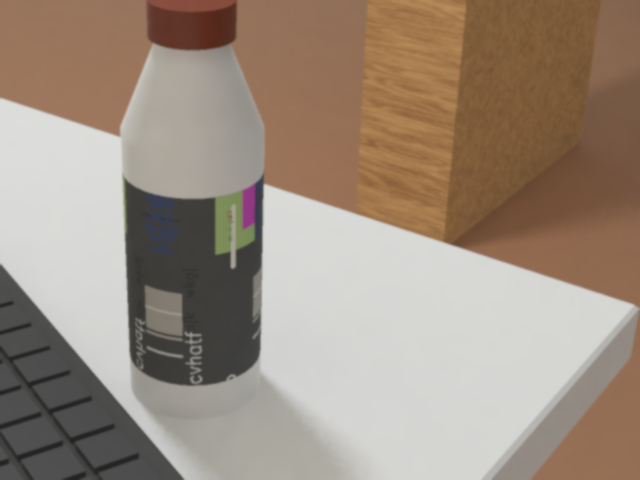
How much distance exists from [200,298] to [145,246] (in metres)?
0.027

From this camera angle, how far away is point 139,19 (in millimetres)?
3117

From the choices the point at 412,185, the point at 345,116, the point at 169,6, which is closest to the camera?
the point at 169,6

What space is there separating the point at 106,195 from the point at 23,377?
0.609 feet

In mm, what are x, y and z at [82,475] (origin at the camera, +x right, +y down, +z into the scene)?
(-78, 77, 404)

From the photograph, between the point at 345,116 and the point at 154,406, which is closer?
the point at 154,406

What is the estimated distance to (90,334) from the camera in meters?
0.508

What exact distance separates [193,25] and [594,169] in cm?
209.1

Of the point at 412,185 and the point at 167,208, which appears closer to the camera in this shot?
the point at 167,208

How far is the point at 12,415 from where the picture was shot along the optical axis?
1.408 feet

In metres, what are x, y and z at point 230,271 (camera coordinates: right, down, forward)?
(-0.031, 0.011, 0.435)

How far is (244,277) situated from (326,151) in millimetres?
2003

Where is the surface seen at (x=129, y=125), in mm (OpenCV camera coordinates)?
(-65, -39, 420)

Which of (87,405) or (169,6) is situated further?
(87,405)

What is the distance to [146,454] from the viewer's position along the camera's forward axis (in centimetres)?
41.8

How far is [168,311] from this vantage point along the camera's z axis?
1.439 feet

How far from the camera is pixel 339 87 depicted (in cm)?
274.8

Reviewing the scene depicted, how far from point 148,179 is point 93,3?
9.553ft

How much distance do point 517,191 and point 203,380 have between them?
190.5cm

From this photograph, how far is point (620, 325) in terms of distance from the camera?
0.532m

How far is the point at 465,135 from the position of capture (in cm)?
202.3

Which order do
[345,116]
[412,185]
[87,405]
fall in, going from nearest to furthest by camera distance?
[87,405] < [412,185] < [345,116]

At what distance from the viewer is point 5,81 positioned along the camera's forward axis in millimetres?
2704
